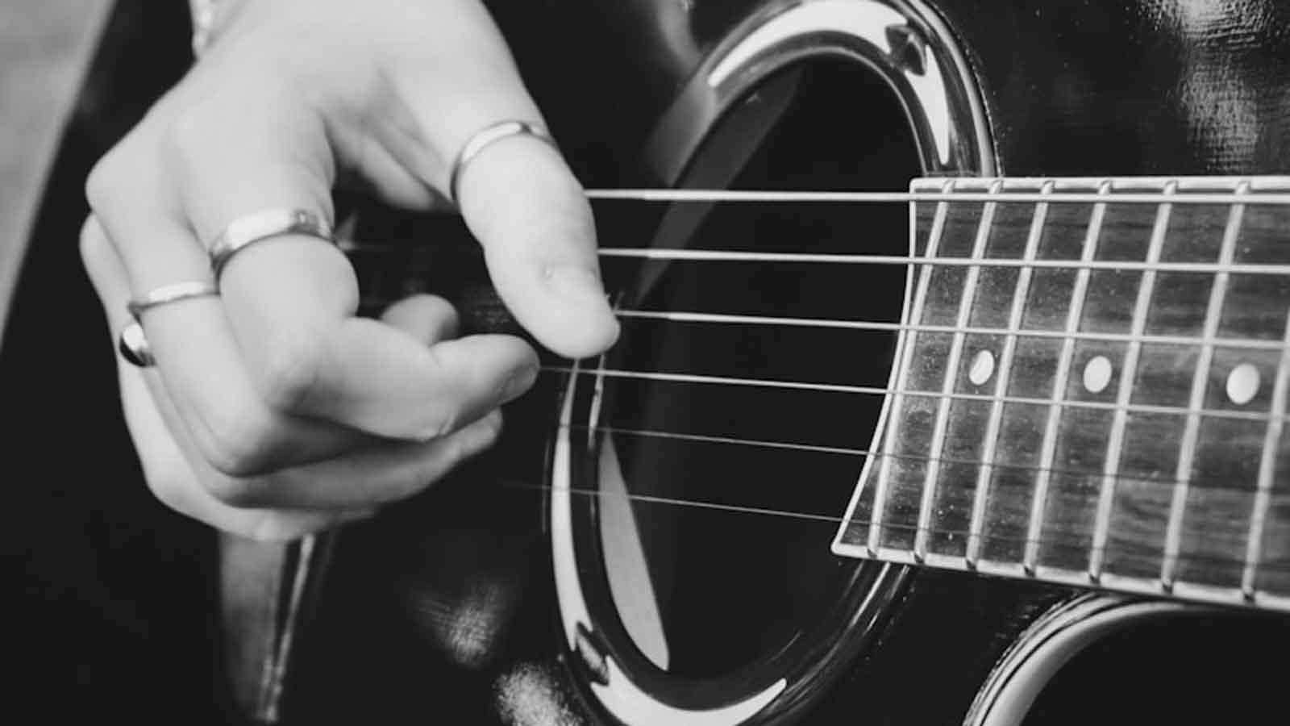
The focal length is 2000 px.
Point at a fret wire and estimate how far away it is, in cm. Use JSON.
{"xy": [1199, 395], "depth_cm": 25.5}
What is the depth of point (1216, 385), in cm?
25.4
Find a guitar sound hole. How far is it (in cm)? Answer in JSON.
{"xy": [752, 448], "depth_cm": 33.4}
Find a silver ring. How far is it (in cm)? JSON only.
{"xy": [264, 231], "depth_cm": 30.7}
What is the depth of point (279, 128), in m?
0.325
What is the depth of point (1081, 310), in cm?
26.8
